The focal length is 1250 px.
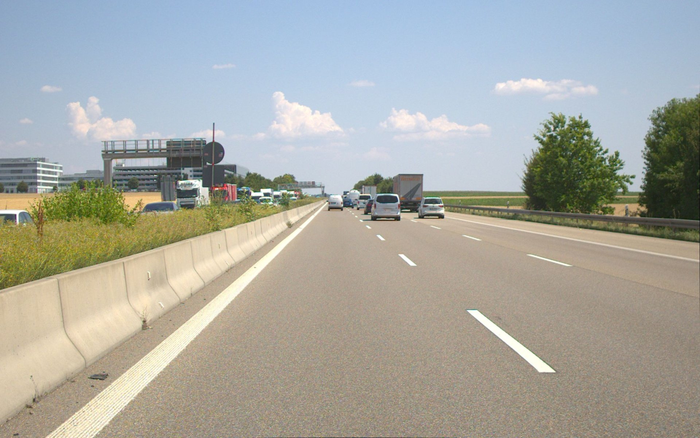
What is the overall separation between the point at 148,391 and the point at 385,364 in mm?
2634

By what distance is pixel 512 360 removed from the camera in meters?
12.1

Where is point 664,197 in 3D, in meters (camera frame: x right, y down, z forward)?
(15.85, -0.86, 62.48)

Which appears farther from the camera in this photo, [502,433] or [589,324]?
[589,324]

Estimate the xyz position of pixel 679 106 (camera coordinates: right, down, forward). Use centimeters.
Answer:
(1673, -540, 6292)

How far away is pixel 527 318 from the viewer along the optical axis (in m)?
16.3

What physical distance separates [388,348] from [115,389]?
3.72 metres

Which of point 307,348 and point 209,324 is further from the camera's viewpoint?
point 209,324

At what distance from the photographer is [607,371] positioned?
446 inches

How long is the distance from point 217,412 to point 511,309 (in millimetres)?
9020

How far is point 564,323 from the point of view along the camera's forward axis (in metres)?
15.6

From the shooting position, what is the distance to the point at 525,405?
944 centimetres

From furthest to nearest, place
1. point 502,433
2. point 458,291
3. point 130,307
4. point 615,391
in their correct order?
point 458,291, point 130,307, point 615,391, point 502,433

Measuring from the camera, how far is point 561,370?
449 inches

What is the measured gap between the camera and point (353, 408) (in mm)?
9254

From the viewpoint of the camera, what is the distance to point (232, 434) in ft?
26.8

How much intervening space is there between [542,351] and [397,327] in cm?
279

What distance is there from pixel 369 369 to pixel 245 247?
19.2 meters

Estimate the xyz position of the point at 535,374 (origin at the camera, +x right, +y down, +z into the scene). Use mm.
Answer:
(1664, 1405, 11056)

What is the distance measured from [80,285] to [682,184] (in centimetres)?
5003

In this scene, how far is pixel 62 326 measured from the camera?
10.8 meters

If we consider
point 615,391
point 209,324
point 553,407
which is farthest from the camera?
point 209,324

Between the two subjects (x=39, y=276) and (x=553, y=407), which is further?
(x=39, y=276)
